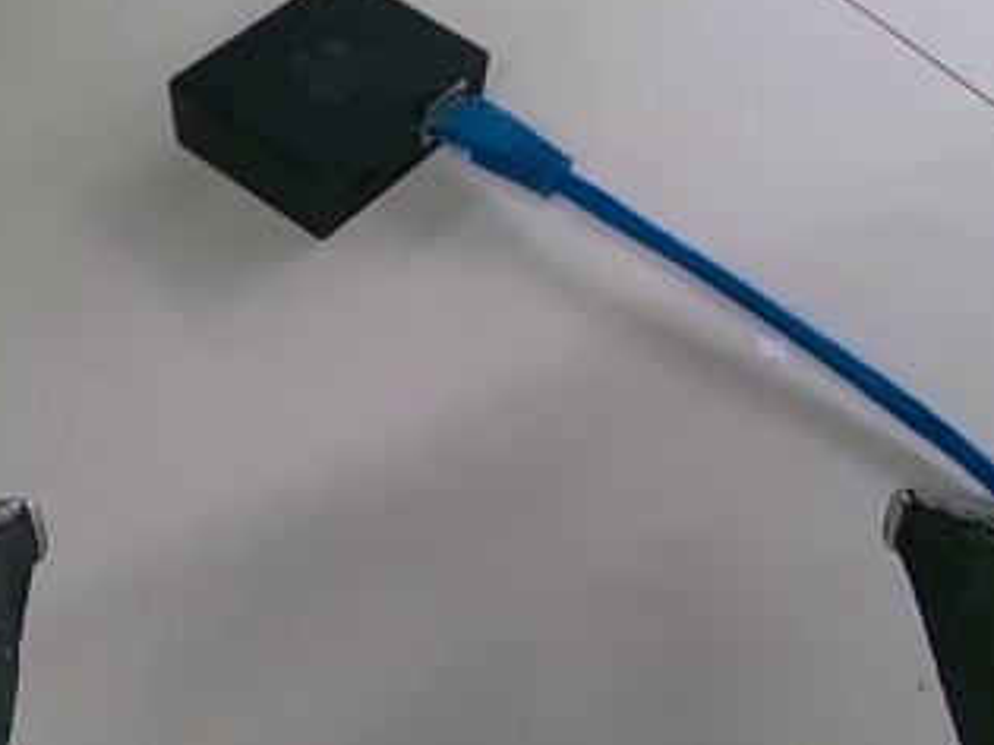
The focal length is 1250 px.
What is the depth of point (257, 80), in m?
0.26
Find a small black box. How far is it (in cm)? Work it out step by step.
Pixel: (310, 102)
Edge pixels: (250, 29), (415, 166)
Apparent size = √((415 − 250)² + (166 − 29)²) = 214 px
Actual size ≈ 4.6 cm
Depth = focal length × actual size / apparent size = 1250 × 4.6 / 214 = 26.9 cm
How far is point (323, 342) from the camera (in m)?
0.24
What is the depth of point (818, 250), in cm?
25.6
